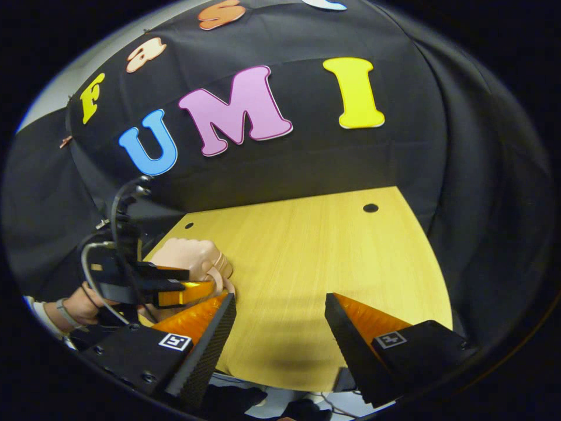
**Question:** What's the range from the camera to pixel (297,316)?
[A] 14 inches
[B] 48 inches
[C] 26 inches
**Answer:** [A] 14 inches

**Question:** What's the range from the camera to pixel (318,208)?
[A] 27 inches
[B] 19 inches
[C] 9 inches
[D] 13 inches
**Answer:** [A] 27 inches

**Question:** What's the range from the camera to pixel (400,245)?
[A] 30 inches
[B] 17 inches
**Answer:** [B] 17 inches

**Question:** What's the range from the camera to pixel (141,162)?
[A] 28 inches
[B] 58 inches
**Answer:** [A] 28 inches

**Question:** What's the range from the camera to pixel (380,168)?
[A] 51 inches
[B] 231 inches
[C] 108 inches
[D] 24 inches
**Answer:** [D] 24 inches

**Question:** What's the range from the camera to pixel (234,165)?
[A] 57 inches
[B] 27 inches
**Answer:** [B] 27 inches

